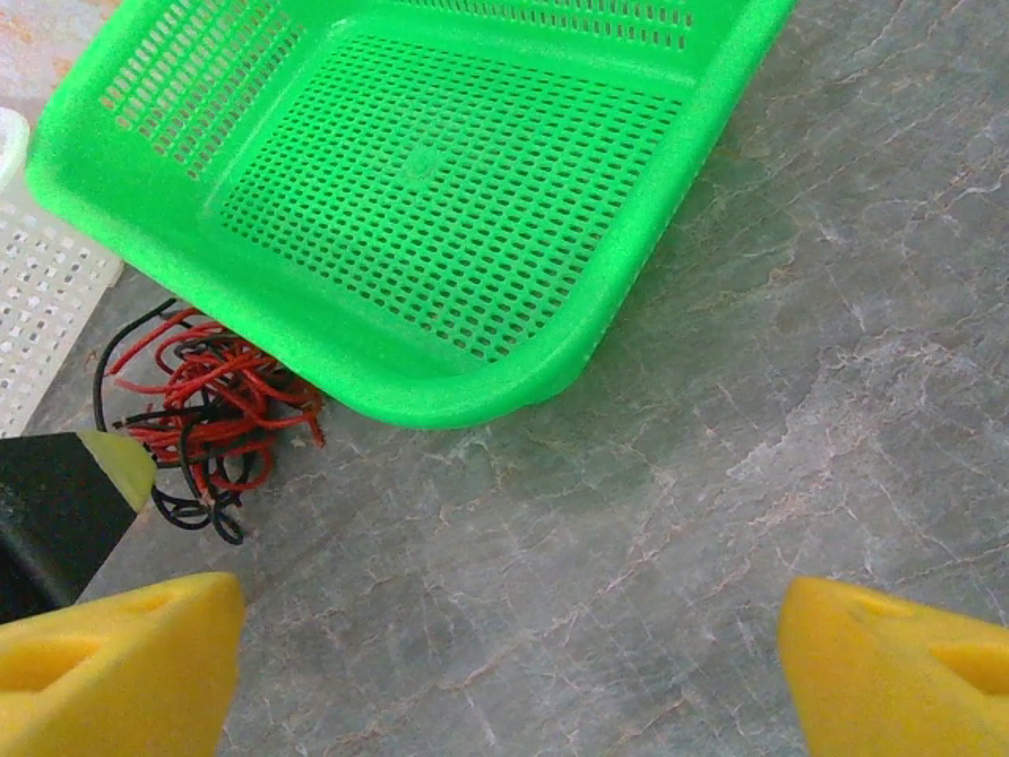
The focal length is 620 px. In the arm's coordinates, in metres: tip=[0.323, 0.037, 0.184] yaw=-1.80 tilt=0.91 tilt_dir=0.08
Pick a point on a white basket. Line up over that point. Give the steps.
White basket: at (57, 275)
Going straight down, the gripper lands at: (674, 622)
Offset right in the image ≈ -0.354 m
Offset up in the image ≈ 0.206 m
Image right, in the arm's axes = (cos(yaw), sin(yaw)) = (cos(-1.80), sin(-1.80)) = (-0.227, -0.974)
Image up, in the arm's axes = (-sin(yaw), cos(yaw)) = (0.974, -0.227)
Move = offset right × image right + offset up × image up = -0.354 × (-0.227, -0.974) + 0.206 × (0.974, -0.227) = (0.281, 0.298) m
Target = tip + move = (0.323, 0.037) + (0.281, 0.298) = (0.604, 0.335) m
Distance to move = √(0.281² + 0.298²) = 0.410 m
Lined up to begin with (within 0.02 m)? 0.410 ≥ 0.02, so no
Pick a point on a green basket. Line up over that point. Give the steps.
Green basket: at (418, 196)
Going straight down, the gripper lands at: (674, 622)
Offset right in the image ≈ -0.119 m
Offset up in the image ≈ 0.229 m
Image right, in the arm's axes = (cos(yaw), sin(yaw)) = (cos(-1.80), sin(-1.80)) = (-0.227, -0.974)
Image up, in the arm's axes = (-sin(yaw), cos(yaw)) = (0.974, -0.227)
Move = offset right × image right + offset up × image up = -0.119 × (-0.227, -0.974) + 0.229 × (0.974, -0.227) = (0.250, 0.064) m
Target = tip + move = (0.323, 0.037) + (0.250, 0.064) = (0.573, 0.101) m
Distance to move = √(0.250² + 0.064²) = 0.258 m
Lined up to begin with (within 0.02 m)? 0.258 ≥ 0.02, so no
